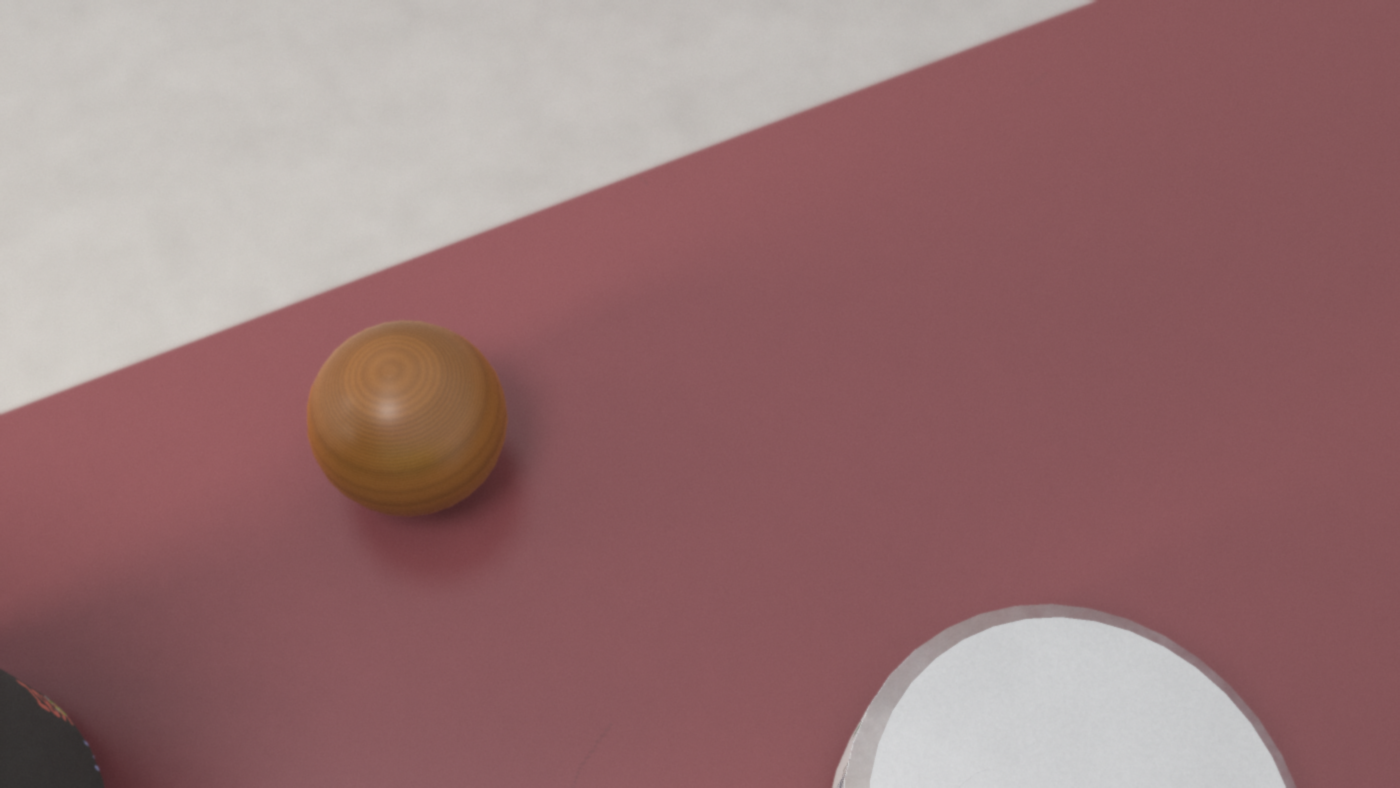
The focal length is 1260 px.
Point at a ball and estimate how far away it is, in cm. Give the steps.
Location: (406, 418)
Endpoints: (318, 374), (495, 462)
Size in pixels = sqrt((495 - 318)^2 + (462 - 374)^2) = 198 px
Actual size ≈ 4.1 cm
Depth = focal length * actual size / size in pixels = 1260 * 4.1 / 198 = 26.1 cm
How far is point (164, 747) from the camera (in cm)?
26.0
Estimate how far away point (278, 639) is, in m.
0.271
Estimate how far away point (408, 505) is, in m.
0.263
